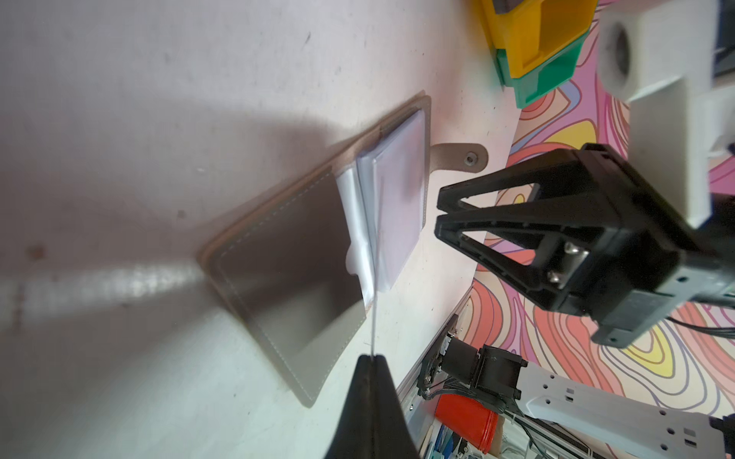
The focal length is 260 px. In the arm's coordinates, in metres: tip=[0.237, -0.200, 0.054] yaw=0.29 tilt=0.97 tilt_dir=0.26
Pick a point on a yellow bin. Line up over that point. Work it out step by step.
Yellow bin: pixel (537, 29)
Spot straight below the gripper: (293, 323)
Error right in the image ~ 0.249 m
Error up in the image ~ 0.124 m
Image right, in the arm's axes = (cos(yaw), sin(yaw)) = (cos(0.29), sin(0.29)) = (0.958, 0.286)
Image up, in the arm's axes = (-sin(yaw), cos(yaw)) = (-0.286, 0.958)
Move = error right * image right + error up * image up = 0.249 * (0.958, 0.286) + 0.124 * (-0.286, 0.958) = (0.203, 0.190) m
Goal = tip + move = (0.237, -0.200) + (0.203, 0.190) = (0.440, -0.010) m
Distance to move = sqrt(0.203**2 + 0.190**2) = 0.278 m
Lined up to begin with (within 0.02 m)? 0.278 >= 0.02, so no
